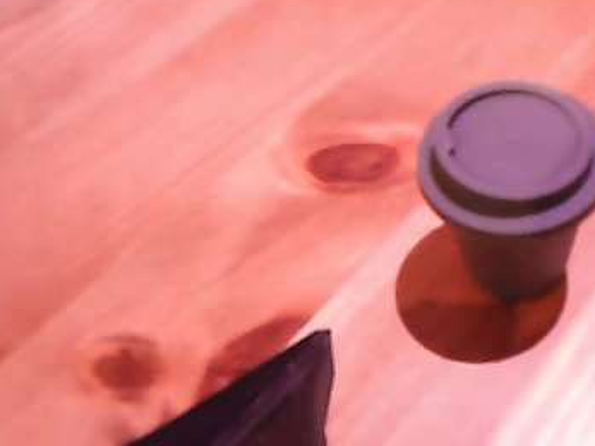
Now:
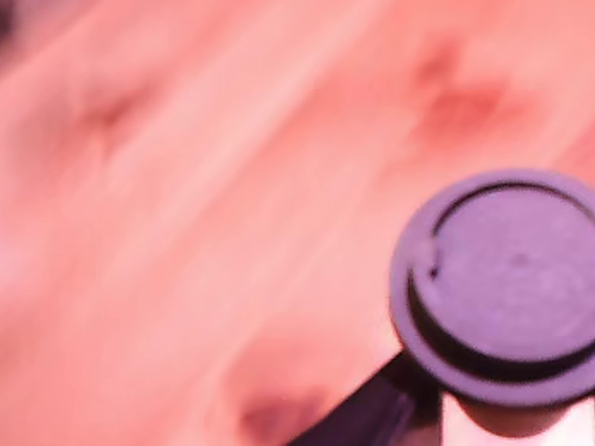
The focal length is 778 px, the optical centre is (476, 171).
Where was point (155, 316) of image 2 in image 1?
[231, 60]
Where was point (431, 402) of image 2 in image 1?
on the gripper
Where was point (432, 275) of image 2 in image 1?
moved
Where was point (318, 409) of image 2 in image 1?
[397, 158]
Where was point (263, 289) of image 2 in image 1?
[349, 45]
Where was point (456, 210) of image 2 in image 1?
moved
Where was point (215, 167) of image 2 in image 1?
out of view
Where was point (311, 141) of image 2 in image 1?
out of view
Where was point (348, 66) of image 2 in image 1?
out of view
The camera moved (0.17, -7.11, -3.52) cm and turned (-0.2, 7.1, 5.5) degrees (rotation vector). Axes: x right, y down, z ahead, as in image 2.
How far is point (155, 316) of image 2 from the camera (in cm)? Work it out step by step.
In image 1: (231, 60)
Lens distortion: small
Corrected for the turn = (231, 60) rotated by (0.2, -7.1, -5.5) degrees = (110, 82)
Shift in y = 82 - 316 = -234 px
Pixels from centre = 82 - 171 = -89 px
Depth = (focal length * move down - pixels from centre * move ahead) / shift = (778 * (-7.11) - (-89) * (-3.52)) / (-234) = (-5531.58 - 313.28) / (-234) = -5844.86 / (-234) = 25.0 cm
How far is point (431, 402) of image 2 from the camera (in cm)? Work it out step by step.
In image 1: it moves with the camera, so can't triangulate
Depth by eye ≈ 11.6 cm
